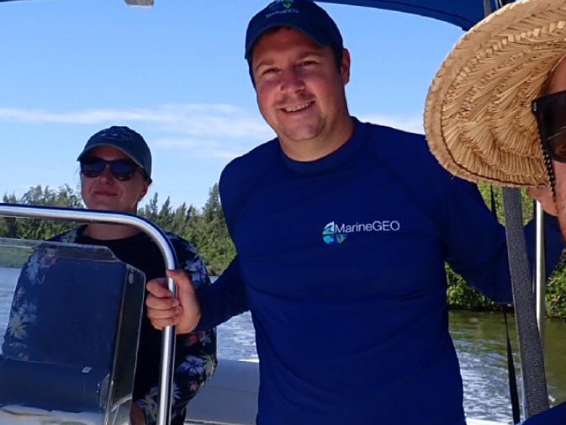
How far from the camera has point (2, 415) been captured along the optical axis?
7.62 feet

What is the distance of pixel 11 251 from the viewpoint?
7.92ft

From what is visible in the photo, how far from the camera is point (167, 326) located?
234 cm

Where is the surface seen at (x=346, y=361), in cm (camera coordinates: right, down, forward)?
(13, 31, 208)

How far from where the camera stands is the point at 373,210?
214 centimetres

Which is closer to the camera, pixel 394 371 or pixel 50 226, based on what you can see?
pixel 394 371

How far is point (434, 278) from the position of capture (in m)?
2.17

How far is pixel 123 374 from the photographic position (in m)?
2.38

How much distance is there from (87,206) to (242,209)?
102 centimetres

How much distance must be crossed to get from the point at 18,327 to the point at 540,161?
4.60 ft

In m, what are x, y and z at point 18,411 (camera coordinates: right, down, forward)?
(-0.62, 0.46, 2.31)

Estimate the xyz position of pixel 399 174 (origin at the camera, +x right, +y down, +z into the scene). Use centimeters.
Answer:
(26, -8, 218)

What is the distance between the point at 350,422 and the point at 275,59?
827mm

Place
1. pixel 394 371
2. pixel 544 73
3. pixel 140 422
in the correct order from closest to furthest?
1. pixel 544 73
2. pixel 394 371
3. pixel 140 422

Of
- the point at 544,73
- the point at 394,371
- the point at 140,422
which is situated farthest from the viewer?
the point at 140,422

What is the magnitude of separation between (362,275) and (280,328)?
9.0 inches

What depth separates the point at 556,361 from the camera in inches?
765

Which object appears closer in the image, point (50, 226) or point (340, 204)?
point (340, 204)

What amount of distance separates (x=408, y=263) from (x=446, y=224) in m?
0.15

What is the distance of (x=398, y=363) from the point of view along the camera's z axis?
209 cm

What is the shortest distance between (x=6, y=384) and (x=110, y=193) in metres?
0.98

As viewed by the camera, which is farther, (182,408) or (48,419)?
(182,408)

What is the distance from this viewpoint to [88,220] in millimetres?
2322
